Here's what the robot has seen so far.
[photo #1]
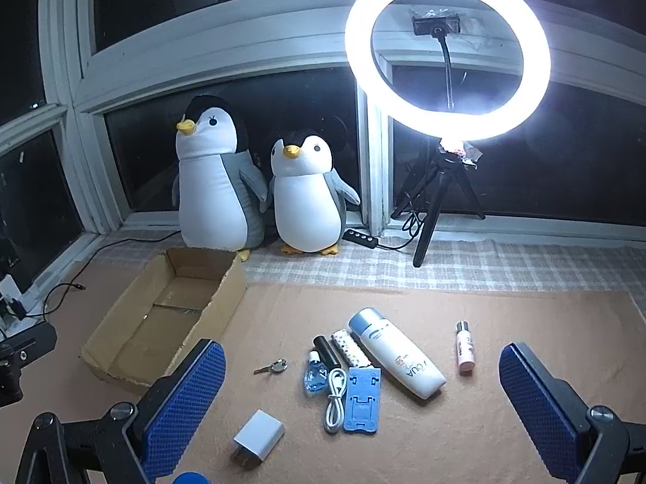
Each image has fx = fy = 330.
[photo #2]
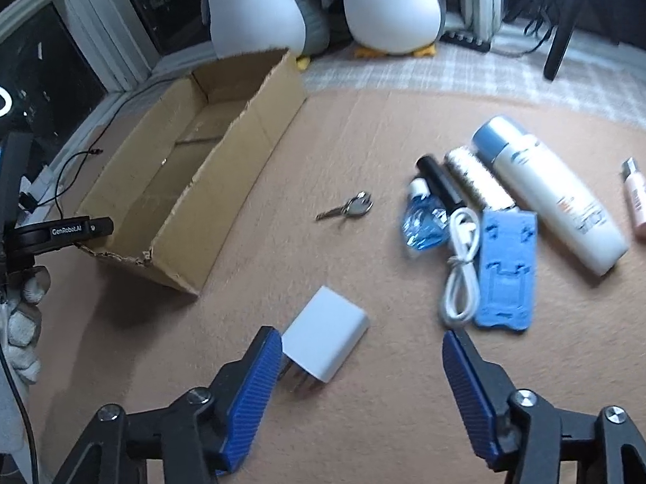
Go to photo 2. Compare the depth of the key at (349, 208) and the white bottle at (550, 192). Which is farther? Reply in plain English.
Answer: Between the key at (349, 208) and the white bottle at (550, 192), the object deeper in the scene is the key.
